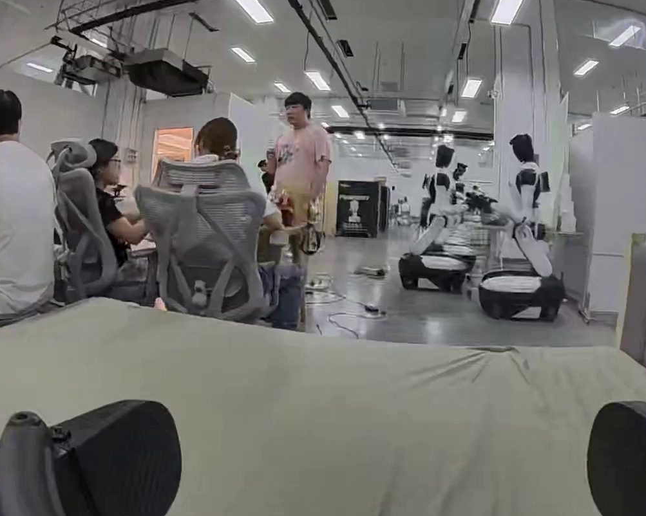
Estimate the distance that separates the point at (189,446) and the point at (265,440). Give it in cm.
approx 14cm
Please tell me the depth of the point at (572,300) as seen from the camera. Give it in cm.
That's 298cm.
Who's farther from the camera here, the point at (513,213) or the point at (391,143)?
The point at (391,143) is farther.
